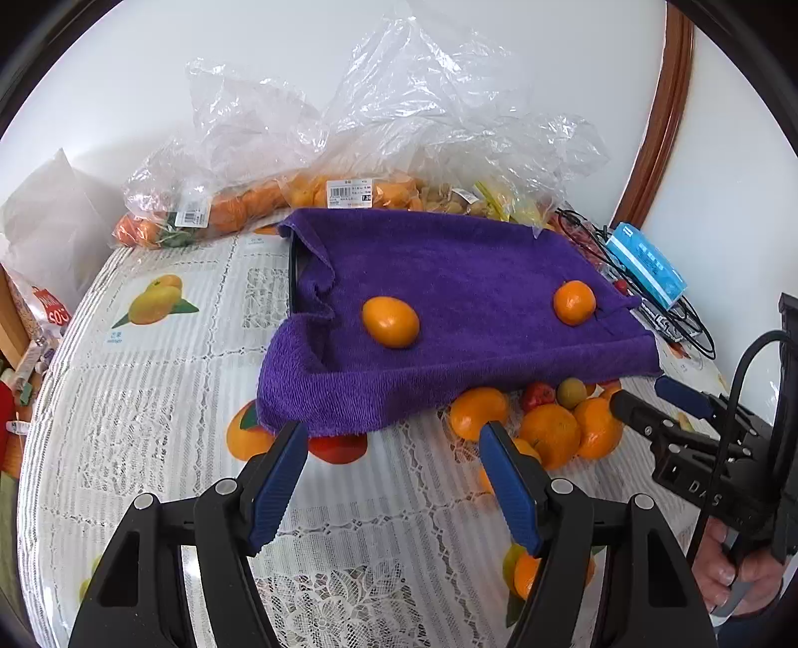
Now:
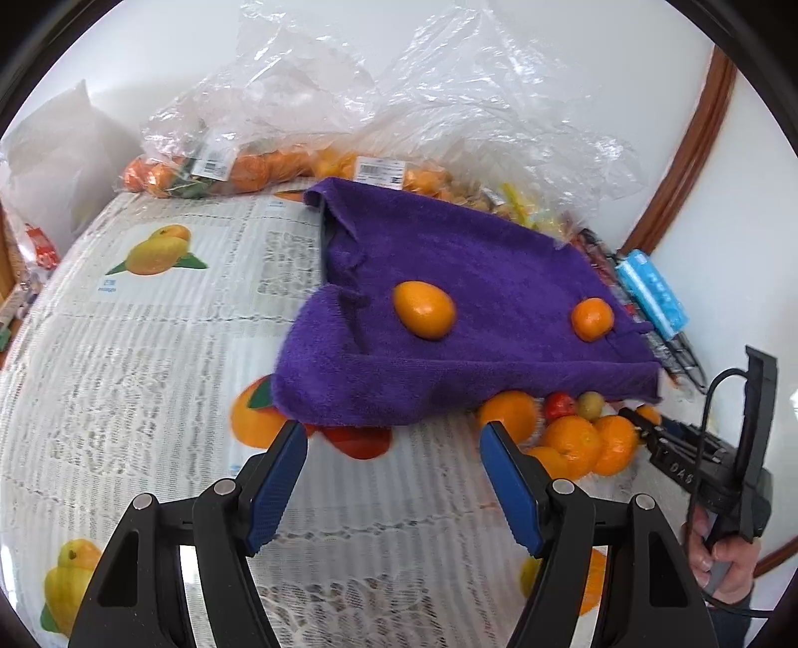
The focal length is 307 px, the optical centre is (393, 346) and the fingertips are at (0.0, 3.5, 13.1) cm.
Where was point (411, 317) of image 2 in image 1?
[377, 330]
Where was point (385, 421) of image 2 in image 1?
[356, 429]
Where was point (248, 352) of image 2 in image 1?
[237, 381]
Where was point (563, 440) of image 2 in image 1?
[535, 430]
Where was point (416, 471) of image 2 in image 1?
[391, 471]
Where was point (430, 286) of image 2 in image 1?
[391, 299]
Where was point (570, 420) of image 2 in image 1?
[545, 409]
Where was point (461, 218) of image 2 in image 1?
[431, 224]
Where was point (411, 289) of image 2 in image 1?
[375, 305]
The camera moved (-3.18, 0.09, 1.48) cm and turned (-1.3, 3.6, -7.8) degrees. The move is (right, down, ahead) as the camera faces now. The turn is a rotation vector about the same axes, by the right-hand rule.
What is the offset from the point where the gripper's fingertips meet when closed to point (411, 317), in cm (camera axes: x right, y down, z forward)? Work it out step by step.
Same point in image 1: (377, 330)
Lens distortion: small
With the camera's turn undone = (377, 330) rotated by (1.3, -3.6, 7.8) degrees = (360, 320)
Parallax in x = 360 - 411 = -51 px
Pixels from centre = 360 - 393 = -33 px
Depth = (focal length * move right - pixels from centre * move ahead) / parallax = (307 * (-3.18) - (-33) * 1.48) / (-51) = (-976.26 - (-48.84)) / (-51) = -927.42 / (-51) = 18.2 cm
Right of the camera = (x - centre x) * depth / focal length = (411 - 393) * 18.2 / 307 = 1.1 cm
Down from the camera = (y - centre y) * depth / focal length = (317 - 346) * 18.2 / 307 = -1.7 cm
Offset = (right, down, depth) - fingertips = (1.1, -1.7, 18.2) - (0.0, 3.5, 13.1) = (1.1, -5.2, 5.1) cm
Would the fingertips close on that exact spot? no
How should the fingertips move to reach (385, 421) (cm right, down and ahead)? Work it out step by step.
Same point in image 1: (356, 429)
Lens distortion: small
With the camera's turn undone = (356, 429) rotated by (1.3, -3.6, 7.8) degrees = (326, 415)
Parallax in x = 326 - 385 = -59 px
Pixels from centre = 326 - 393 = -67 px
Depth = (focal length * move right - pixels from centre * move ahead) / parallax = (307 * (-3.18) - (-67) * 1.48) / (-59) = (-976.26 - (-99.16)) / (-59) = -877.1 / (-59) = 14.9 cm
Right of the camera = (x - centre x) * depth / focal length = (385 - 393) * 14.9 / 307 = -0.4 cm
Down from the camera = (y - centre y) * depth / focal length = (421 - 346) * 14.9 / 307 = 3.6 cm
Offset = (right, down, depth) - fingertips = (-0.4, 3.6, 14.9) - (0.0, 3.5, 13.1) = (-0.4, 0.1, 1.8) cm
Would the fingertips close on that exact spot? no
